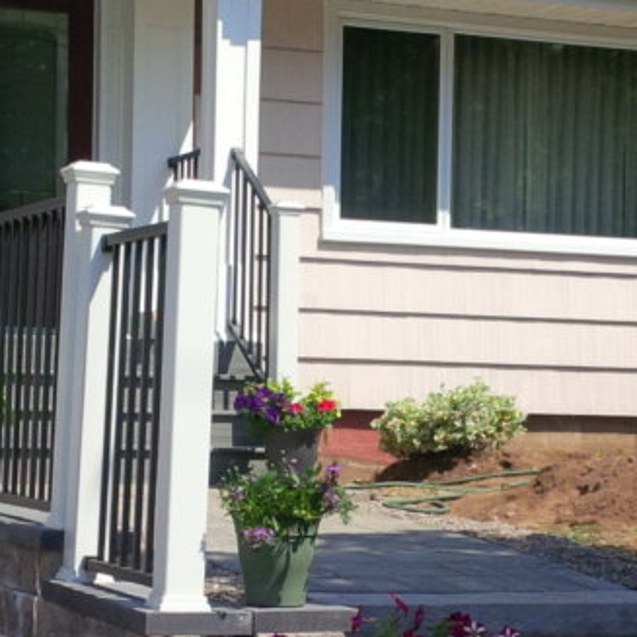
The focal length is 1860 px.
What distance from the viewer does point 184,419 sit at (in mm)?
4974

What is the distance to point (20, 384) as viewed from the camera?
20.7 ft

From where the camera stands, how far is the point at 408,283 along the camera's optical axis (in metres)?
11.6

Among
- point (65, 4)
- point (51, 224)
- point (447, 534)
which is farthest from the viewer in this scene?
point (65, 4)

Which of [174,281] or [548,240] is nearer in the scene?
[174,281]

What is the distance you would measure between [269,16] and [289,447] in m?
3.81

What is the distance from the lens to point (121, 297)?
18.0ft

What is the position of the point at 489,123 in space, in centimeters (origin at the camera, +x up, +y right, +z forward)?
(125, 110, 1208)

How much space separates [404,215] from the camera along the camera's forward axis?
38.7 ft

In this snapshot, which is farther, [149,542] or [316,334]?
[316,334]

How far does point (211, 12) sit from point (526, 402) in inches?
131

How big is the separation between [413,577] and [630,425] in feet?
18.1

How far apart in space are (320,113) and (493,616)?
236 inches

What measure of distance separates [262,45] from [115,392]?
6067mm

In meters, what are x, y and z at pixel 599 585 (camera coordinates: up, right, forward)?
(-0.97, 1.03, 6.75)

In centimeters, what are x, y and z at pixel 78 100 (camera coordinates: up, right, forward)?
(130, -143, 1125)

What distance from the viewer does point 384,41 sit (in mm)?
11812

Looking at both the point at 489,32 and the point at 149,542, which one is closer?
the point at 149,542

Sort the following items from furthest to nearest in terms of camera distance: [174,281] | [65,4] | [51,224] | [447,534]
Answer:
[65,4], [447,534], [51,224], [174,281]

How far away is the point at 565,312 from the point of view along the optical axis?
39.2 feet

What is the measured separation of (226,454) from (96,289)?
3421mm

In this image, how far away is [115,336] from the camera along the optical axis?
5538 mm

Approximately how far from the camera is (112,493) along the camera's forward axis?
5.46 m
